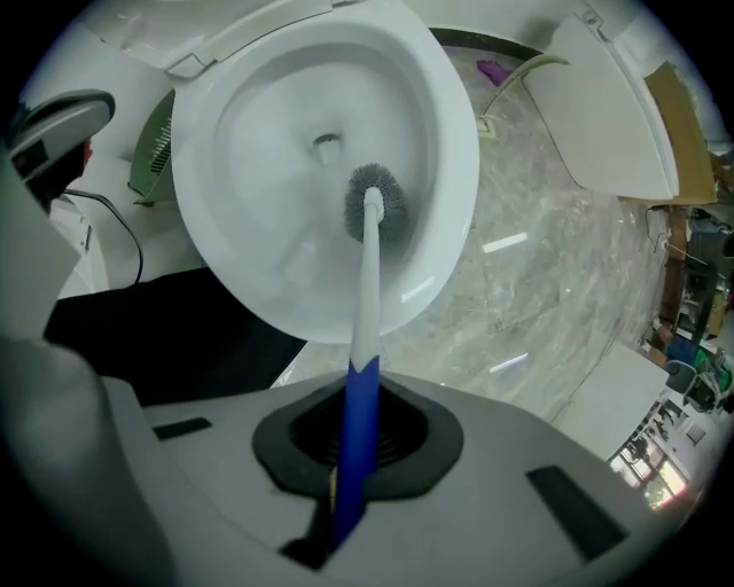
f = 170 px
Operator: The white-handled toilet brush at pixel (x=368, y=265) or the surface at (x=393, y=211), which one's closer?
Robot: Looks like the white-handled toilet brush at pixel (x=368, y=265).
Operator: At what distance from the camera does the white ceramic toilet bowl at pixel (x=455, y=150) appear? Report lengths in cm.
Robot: Depth: 11.8 cm.
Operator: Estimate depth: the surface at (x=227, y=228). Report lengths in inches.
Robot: Its depth is about 6.6 in.
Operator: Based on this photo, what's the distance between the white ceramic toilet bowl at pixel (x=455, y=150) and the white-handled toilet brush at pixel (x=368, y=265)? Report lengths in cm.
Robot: approx 13.0 cm
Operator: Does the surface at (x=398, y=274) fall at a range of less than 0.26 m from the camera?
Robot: yep
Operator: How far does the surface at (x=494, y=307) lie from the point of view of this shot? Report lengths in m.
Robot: Looks like 0.552 m.
